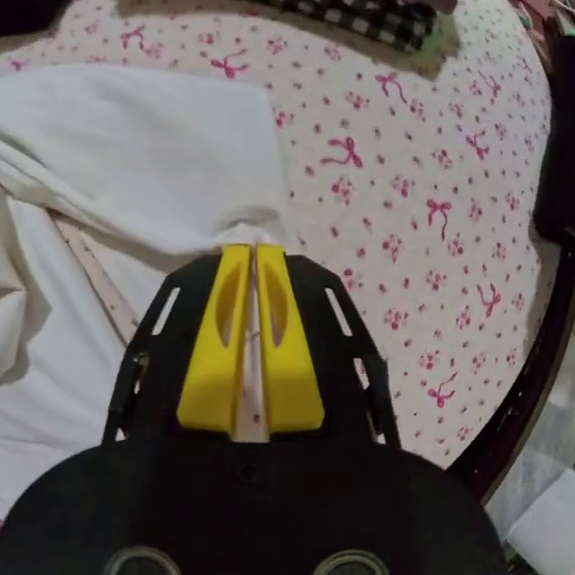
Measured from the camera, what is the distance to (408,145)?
0.250 m

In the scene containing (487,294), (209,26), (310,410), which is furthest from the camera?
(487,294)

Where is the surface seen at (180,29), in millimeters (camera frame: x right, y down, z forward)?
(-101, -263, 207)

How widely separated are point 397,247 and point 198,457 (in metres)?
0.245

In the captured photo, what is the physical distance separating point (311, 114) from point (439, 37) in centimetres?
22.5

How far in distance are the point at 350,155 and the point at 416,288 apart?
5.34 inches

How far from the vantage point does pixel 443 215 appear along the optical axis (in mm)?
260

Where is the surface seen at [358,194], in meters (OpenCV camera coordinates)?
(0.064, -0.081, 0.246)

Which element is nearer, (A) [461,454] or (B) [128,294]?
(B) [128,294]

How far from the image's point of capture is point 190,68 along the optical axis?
0.697 feet

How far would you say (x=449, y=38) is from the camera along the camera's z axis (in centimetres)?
25.0

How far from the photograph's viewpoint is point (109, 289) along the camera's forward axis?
220 mm

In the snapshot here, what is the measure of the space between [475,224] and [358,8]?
0.833ft

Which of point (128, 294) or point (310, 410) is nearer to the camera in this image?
point (310, 410)

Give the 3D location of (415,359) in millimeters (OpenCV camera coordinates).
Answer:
(125, 70, 268)

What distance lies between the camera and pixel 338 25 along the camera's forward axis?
0.746 feet

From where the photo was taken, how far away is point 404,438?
27.6 centimetres

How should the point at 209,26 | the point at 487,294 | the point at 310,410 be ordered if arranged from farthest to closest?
the point at 487,294 > the point at 209,26 > the point at 310,410

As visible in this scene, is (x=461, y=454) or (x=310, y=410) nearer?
(x=310, y=410)

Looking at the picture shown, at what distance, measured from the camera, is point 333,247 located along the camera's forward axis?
0.246 meters

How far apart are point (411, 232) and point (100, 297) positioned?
0.288 metres

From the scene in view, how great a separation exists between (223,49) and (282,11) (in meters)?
0.087

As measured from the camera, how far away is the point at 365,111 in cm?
24.1
